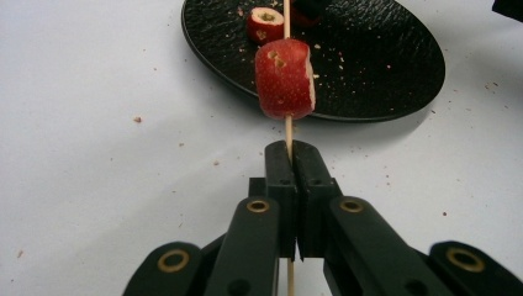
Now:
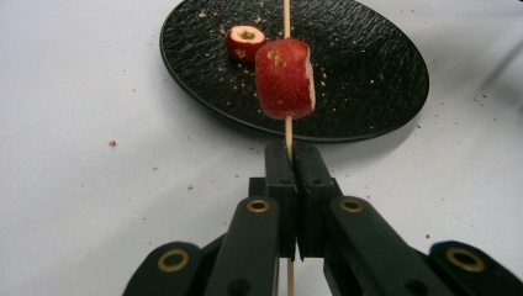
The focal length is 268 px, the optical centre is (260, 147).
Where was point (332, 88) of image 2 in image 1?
[350, 72]
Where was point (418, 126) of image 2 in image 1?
[433, 111]
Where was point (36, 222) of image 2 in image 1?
[70, 192]
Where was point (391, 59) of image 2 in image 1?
[407, 46]
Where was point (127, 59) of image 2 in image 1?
[146, 39]
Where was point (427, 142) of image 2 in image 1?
[441, 126]
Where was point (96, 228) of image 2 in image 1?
[128, 199]
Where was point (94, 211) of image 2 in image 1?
[125, 183]
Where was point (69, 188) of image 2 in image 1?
[99, 161]
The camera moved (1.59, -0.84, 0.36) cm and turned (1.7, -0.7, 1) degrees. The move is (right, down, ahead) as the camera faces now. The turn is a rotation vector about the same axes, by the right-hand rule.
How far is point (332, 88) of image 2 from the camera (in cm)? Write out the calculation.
Match in image 1: (350, 72)
Lens distortion: small
Corrected for the turn = (350, 72) rotated by (-1.7, 0.7, -1) degrees = (352, 79)
Parallax in x = 352 - 332 = 20 px
Pixels from centre = 352 - 260 = 92 px
Depth = (focal length * move right - pixels from centre * move ahead) / parallax = (268 * 1.59 - 92 * 0.36) / 20 = (426.12 - 33.12) / 20 = 393 / 20 = 19.6 cm
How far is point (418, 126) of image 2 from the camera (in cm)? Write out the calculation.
Match in image 1: (433, 111)
Lens distortion: small
Corrected for the turn = (433, 111) rotated by (-1.7, 0.7, -1) degrees = (436, 116)
Parallax in x = 436 - 418 = 18 px
Pixels from centre = 436 - 260 = 176 px
Depth = (focal length * move right - pixels from centre * move ahead) / parallax = (268 * 1.59 - 176 * 0.36) / 18 = (426.12 - 63.36) / 18 = 362.76 / 18 = 20.2 cm
